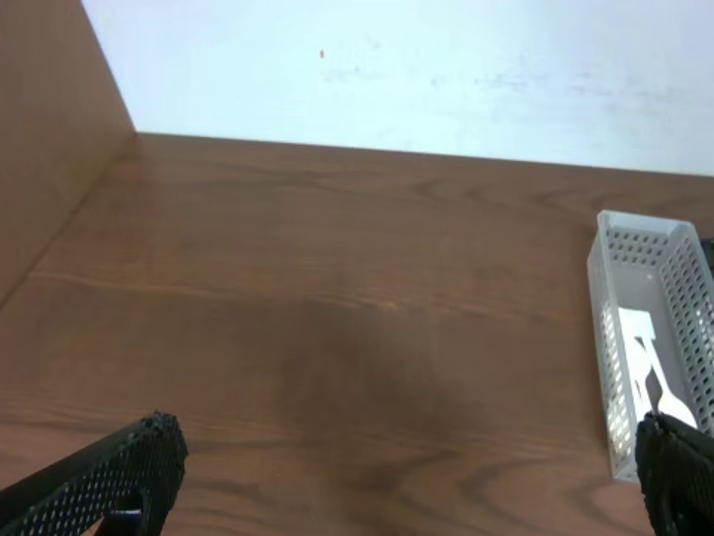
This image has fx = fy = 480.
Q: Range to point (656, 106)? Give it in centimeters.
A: 72.2
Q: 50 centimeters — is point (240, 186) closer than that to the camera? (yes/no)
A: No
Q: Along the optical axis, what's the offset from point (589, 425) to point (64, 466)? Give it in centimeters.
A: -44.7
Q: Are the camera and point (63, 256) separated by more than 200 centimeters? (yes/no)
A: No
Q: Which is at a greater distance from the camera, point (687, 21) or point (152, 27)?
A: point (152, 27)
